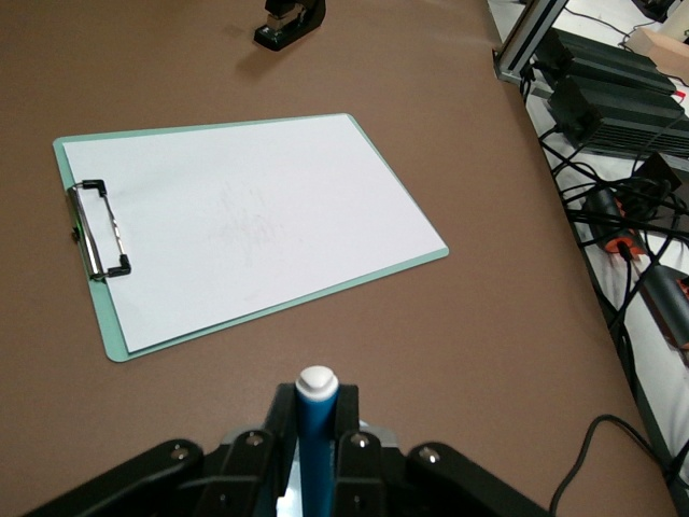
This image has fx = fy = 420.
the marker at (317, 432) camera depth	14.7 cm
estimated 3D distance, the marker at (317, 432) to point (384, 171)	35.8 cm
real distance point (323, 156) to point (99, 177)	21.3 cm
